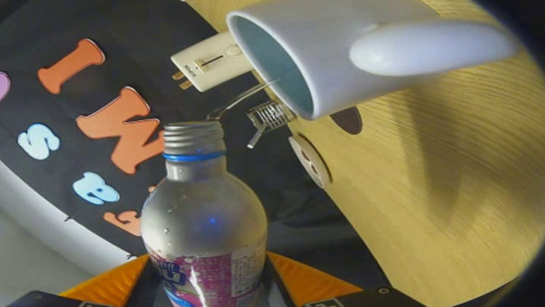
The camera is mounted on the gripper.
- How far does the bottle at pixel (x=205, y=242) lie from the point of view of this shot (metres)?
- Roughly 0.091 m.
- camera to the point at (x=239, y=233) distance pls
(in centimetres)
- Roughly 9.8 cm from the viewpoint.
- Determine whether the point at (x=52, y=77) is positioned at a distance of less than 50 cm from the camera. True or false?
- False
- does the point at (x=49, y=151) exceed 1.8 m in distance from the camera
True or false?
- False
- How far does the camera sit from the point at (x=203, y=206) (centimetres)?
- Around 9.5 cm.
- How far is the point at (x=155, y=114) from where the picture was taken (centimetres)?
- I'd estimate 88.7 cm.
